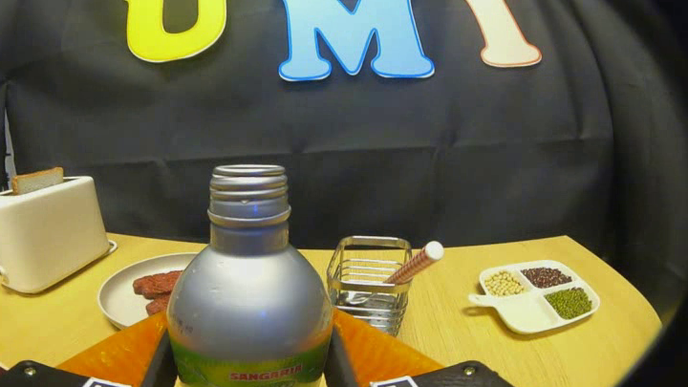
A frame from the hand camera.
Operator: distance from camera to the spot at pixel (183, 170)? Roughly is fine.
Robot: Approx. 23 inches.
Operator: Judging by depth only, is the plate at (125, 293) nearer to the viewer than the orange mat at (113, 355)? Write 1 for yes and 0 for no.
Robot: 0
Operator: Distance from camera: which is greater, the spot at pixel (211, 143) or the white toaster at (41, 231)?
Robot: The spot at pixel (211, 143).
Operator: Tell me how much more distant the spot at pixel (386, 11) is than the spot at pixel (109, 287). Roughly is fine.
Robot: Approx. 11 inches.
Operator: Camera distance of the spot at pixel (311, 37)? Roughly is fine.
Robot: Approx. 22 inches.
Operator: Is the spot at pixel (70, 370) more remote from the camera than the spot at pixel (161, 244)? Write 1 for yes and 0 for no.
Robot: 0
